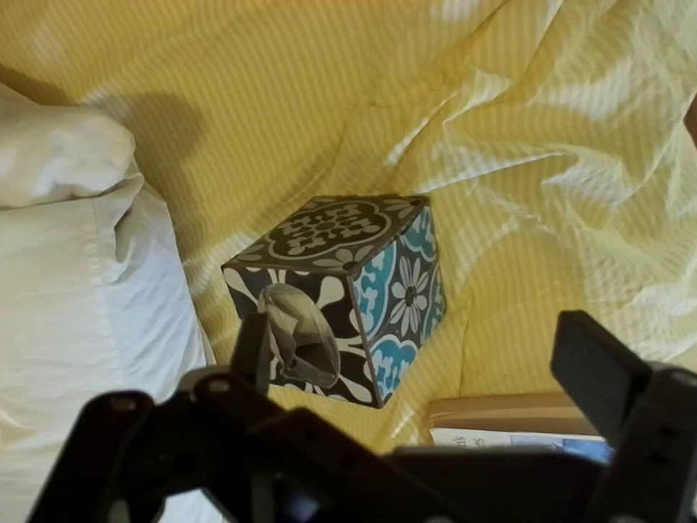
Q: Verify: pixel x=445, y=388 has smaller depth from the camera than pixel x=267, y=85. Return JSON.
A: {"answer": false}
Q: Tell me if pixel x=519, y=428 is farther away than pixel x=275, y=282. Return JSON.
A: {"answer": true}
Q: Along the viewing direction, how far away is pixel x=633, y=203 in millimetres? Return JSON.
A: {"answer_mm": 423}
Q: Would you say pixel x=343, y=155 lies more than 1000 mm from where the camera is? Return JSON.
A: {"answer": false}
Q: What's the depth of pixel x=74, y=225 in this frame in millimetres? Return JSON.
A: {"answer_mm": 380}
